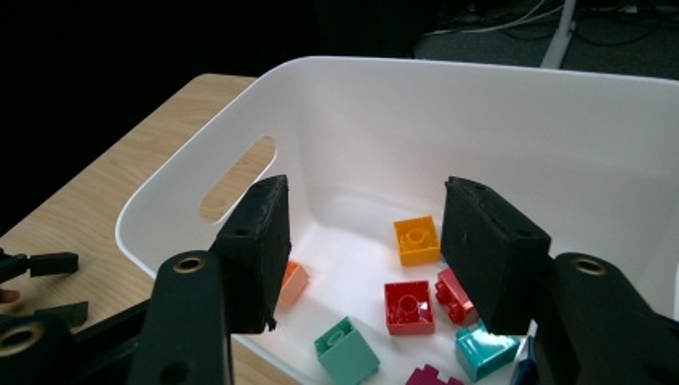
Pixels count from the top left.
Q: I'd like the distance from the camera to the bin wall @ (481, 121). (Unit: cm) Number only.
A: 21.9
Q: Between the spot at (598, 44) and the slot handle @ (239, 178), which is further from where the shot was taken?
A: spot at (598, 44)
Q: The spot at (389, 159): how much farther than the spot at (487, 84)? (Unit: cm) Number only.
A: 8.7
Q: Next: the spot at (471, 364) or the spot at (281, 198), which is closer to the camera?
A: spot at (281, 198)
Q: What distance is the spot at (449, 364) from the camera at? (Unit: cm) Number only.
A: 23.3
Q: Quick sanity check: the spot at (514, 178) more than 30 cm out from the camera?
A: Nope.
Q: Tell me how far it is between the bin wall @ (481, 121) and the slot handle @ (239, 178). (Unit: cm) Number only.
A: 29.1
